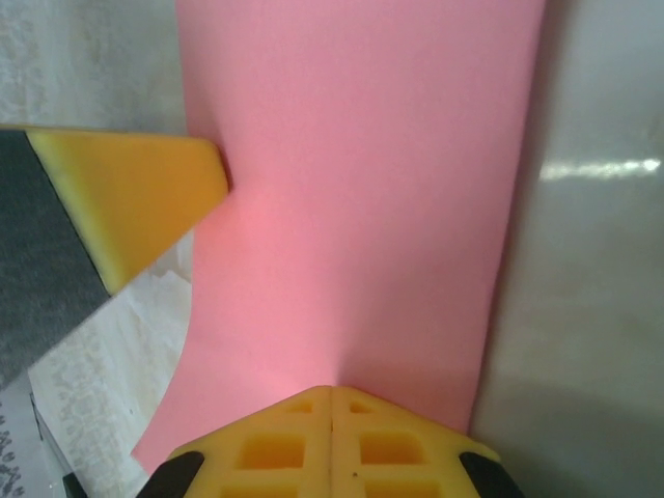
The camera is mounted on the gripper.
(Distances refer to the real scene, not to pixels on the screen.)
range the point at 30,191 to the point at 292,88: 5 centimetres
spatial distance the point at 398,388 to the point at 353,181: 4 centimetres
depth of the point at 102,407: 26 centimetres
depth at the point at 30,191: 7 centimetres
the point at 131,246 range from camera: 8 centimetres
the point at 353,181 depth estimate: 8 centimetres
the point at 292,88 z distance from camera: 8 centimetres
